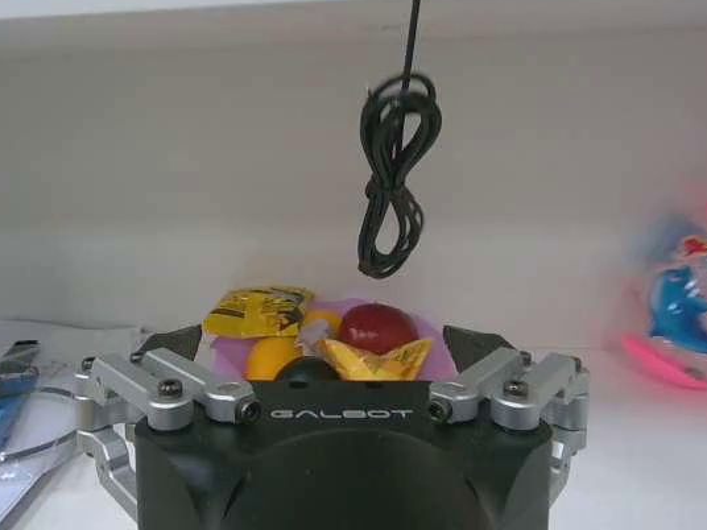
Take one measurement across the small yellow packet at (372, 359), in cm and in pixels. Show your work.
Real span ≈ 8.0 cm
Edge pixels: (327, 359), (425, 359)
Span in the image = 425 - 327 = 98 px
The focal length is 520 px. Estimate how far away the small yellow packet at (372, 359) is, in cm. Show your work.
Distance = focal length · real span / span in the image = 520 · 8.0 / 98 = 42.4 cm
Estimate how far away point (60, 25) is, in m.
0.339
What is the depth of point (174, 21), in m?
0.334
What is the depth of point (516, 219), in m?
0.532
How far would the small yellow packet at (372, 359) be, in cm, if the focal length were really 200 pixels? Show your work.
Distance = focal length · real span / span in the image = 200 · 8.0 / 98 = 16.3 cm
